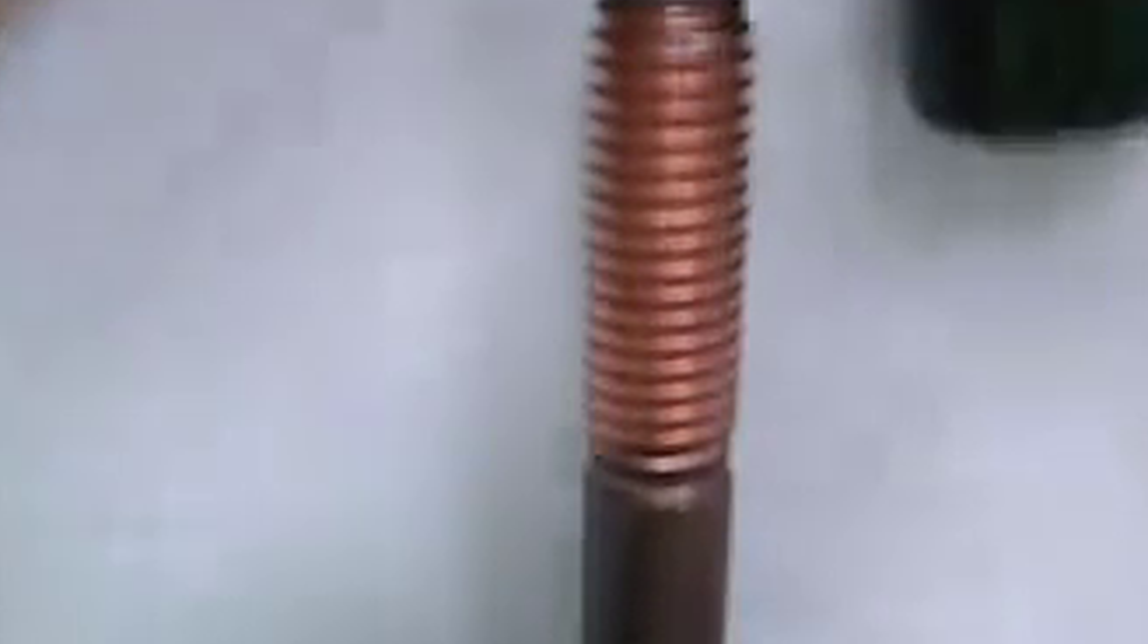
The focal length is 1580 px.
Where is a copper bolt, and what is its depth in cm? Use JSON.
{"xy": [670, 103], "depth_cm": 10.1}
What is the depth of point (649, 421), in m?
0.110
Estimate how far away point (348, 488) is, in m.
0.125
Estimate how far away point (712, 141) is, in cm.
10.3
